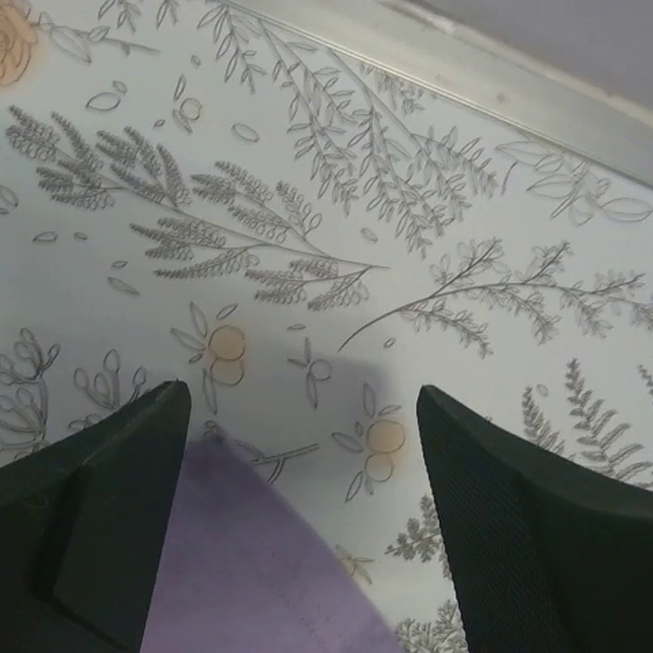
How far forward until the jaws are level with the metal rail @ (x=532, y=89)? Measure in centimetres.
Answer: I'd say 9.0 cm.
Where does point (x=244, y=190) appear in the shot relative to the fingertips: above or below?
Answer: Point (x=244, y=190) appears above the fingertips in the shot.
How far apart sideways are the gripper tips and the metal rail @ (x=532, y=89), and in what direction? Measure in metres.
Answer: Roughly 0.076 m to the right for the metal rail @ (x=532, y=89).
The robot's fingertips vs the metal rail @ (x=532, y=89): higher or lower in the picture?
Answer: In the picture, the robot's fingertips appear lower than the metal rail @ (x=532, y=89).
